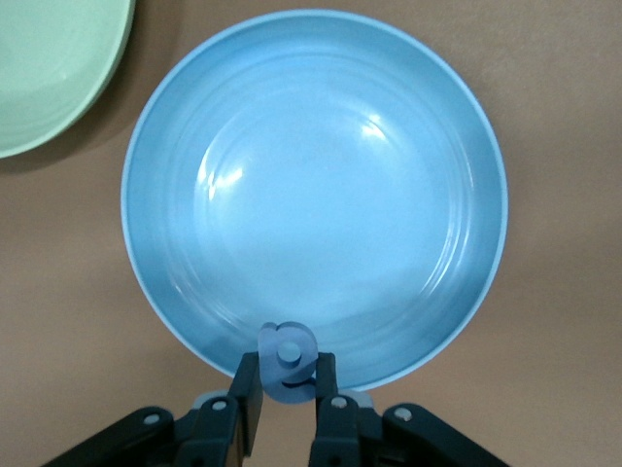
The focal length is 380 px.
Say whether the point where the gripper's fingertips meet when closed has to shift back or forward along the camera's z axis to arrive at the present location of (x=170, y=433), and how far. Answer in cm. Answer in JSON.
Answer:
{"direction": "back", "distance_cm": 5.5}

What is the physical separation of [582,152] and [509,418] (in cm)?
16.3

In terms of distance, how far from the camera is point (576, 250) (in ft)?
0.685

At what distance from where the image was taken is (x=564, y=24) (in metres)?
0.189

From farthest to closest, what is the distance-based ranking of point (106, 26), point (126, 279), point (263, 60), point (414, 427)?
point (126, 279) > point (106, 26) > point (263, 60) > point (414, 427)

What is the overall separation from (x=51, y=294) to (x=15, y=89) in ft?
0.412

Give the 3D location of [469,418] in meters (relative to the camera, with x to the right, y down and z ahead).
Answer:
(0.098, 0.115, 0.233)

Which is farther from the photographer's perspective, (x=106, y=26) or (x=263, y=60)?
(x=106, y=26)

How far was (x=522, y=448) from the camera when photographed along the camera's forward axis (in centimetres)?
23.2

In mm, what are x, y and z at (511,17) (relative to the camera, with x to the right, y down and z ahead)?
(102, -112, 191)

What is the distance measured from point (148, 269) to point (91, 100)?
0.293 feet

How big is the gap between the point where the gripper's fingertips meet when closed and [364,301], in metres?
0.070

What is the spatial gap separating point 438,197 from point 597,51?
108 mm

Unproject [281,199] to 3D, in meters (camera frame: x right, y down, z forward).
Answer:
(-0.018, -0.020, 0.211)

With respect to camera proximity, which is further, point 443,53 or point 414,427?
point 443,53

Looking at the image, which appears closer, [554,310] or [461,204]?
[461,204]

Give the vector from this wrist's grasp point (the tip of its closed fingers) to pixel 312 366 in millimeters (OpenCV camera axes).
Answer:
(11, -8, -17)

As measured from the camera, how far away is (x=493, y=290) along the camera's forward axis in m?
0.217

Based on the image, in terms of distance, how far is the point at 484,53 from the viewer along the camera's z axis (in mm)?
195

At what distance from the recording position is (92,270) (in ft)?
0.778

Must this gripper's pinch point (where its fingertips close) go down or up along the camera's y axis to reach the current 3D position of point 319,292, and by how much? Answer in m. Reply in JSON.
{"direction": "up", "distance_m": 0.027}

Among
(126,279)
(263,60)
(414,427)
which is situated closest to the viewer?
(414,427)

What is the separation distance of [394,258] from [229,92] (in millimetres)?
124

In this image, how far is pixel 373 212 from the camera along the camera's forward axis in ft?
0.676

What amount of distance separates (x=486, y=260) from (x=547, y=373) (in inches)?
3.69

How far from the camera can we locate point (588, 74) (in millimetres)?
192

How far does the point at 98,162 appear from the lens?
0.224m
